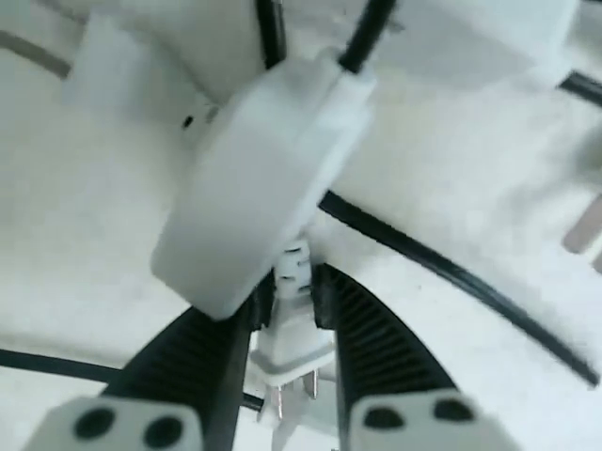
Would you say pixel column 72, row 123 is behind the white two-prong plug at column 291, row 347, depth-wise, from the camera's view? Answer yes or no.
no
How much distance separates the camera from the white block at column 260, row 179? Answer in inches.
3.4 inches
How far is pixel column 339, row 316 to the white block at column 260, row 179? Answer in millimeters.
41 millimeters
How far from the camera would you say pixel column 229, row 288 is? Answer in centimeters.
9.9 centimeters
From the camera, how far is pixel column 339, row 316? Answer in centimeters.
10.5 centimeters
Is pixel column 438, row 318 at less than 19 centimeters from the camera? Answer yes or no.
yes
